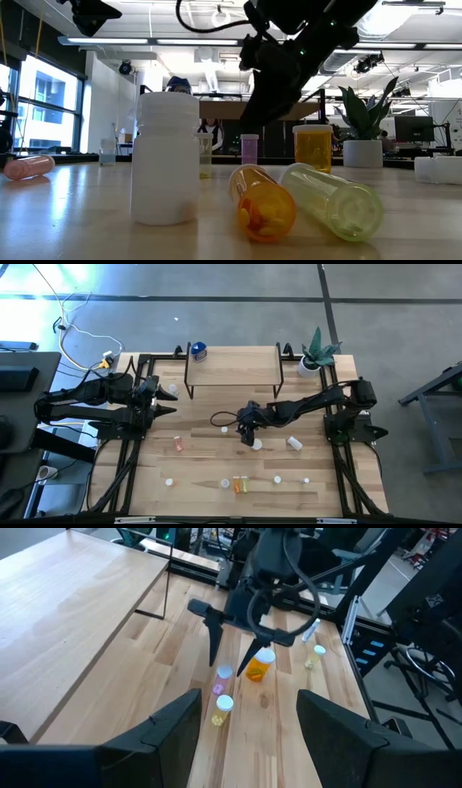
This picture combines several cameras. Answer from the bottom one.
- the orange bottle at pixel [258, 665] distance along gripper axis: 35.0 centimeters
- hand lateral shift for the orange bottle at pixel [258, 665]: 4.1 centimeters to the right
